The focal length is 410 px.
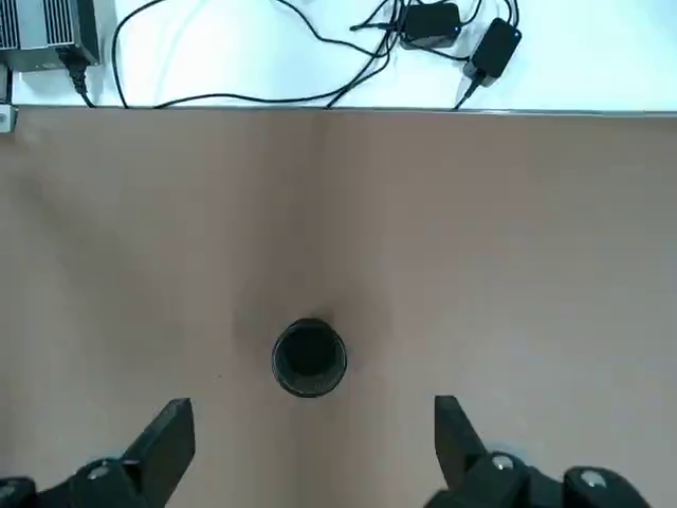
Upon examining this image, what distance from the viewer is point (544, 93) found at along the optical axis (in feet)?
2.082

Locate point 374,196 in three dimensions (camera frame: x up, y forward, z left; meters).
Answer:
(0.087, 0.602, -0.052)

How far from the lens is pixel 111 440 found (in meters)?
0.559

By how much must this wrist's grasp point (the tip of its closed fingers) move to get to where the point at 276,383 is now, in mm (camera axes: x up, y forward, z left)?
(-125, 420, 80)

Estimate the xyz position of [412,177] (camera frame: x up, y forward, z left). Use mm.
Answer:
(116, 607, -107)

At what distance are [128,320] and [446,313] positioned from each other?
0.453 metres

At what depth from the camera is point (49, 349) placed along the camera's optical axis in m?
0.564

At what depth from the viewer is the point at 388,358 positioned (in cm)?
58.5

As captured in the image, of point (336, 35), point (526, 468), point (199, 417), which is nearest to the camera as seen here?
point (526, 468)

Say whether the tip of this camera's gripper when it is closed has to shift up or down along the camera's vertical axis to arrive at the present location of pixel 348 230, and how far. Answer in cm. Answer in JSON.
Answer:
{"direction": "up", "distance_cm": 9.2}

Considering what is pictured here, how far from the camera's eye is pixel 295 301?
1.920ft

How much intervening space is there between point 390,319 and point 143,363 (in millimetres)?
353

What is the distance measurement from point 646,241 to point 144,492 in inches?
28.75

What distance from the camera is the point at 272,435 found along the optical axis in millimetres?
569

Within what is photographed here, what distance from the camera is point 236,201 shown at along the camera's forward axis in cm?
59.3

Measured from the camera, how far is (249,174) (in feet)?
1.957

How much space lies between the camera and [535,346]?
1.954 ft

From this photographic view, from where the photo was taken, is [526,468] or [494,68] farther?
[494,68]

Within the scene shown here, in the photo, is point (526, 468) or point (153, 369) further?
point (153, 369)

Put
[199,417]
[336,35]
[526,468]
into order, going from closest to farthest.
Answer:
1. [526,468]
2. [199,417]
3. [336,35]

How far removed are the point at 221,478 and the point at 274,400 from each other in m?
0.128

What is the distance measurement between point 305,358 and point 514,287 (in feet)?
1.054

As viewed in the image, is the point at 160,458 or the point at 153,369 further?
the point at 153,369

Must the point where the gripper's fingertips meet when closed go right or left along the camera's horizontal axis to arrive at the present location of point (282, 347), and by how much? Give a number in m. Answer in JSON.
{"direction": "left", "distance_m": 0.064}

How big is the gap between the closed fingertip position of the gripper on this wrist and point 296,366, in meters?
0.412

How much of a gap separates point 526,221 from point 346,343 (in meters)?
0.322

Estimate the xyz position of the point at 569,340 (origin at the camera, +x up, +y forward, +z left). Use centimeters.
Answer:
(-12.4, 59.9, -33.8)
